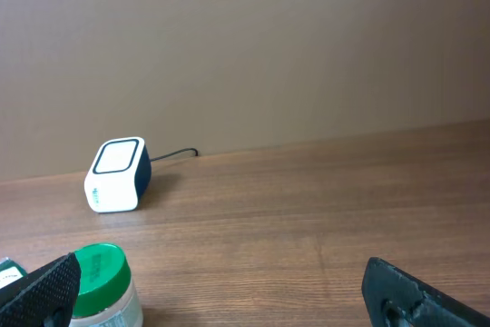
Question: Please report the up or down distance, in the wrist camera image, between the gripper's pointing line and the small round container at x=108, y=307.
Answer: Down 5.3 inches

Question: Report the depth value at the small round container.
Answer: 9.3 inches

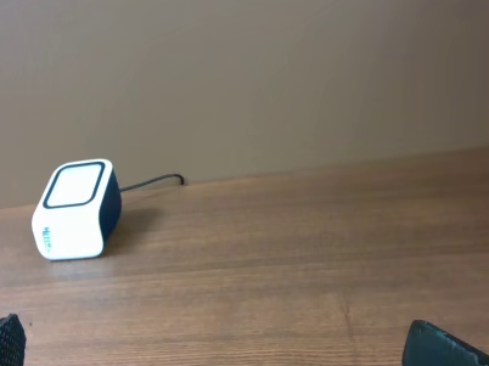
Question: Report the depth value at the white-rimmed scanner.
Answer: 18.7 inches

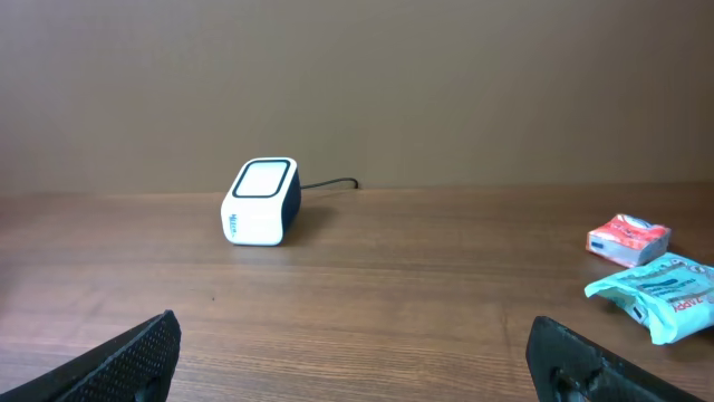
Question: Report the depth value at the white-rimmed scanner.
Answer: 18.9 inches

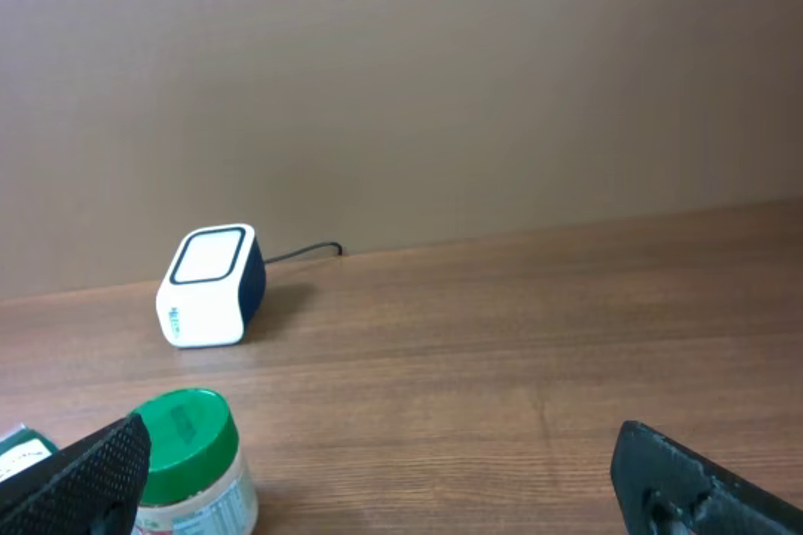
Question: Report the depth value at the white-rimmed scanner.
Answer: 18.7 inches

